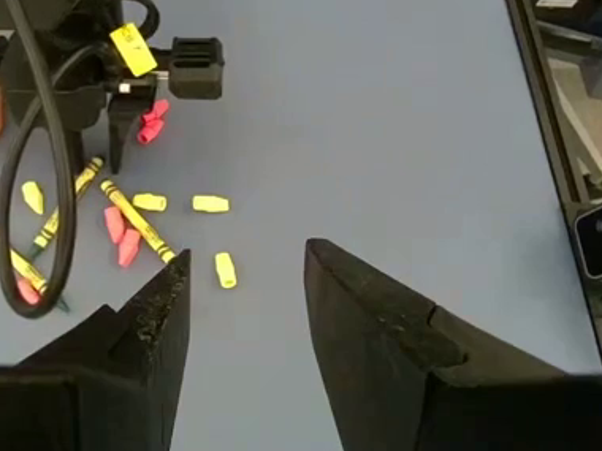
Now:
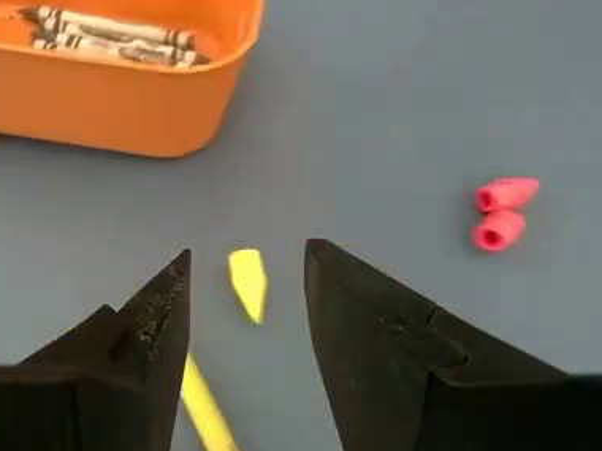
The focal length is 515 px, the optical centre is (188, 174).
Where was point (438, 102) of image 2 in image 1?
hidden
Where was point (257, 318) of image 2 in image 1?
[40, 212]
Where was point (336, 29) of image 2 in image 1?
hidden
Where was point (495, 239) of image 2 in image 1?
[147, 138]
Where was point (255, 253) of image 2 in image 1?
[33, 183]
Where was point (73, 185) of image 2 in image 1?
out of view
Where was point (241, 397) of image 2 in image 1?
[41, 247]
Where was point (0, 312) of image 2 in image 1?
out of view
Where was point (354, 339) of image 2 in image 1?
on the gripper
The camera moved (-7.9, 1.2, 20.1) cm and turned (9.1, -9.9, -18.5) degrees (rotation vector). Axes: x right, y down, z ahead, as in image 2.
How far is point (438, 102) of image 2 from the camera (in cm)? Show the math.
Same point in image 1: hidden, so can't triangulate
Depth by eye ~ 24.0 cm
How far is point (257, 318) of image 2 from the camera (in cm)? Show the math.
Same point in image 1: (40, 212)
Lens distortion: small
Without the rotation = (40, 212) rotated by (-9.1, 9.9, 18.5) degrees = (112, 257)
Parallax in x = 112 - 257 = -145 px
Pixels from centre = 112 - 188 = -76 px
Depth = (focal length * move right - pixels from centre * move ahead) / parallax = (515 * (-7.9) - (-76) * 20.1) / (-145) = (-4068.5 - (-1527.6)) / (-145) = -2540.9 / (-145) = 17.5 cm
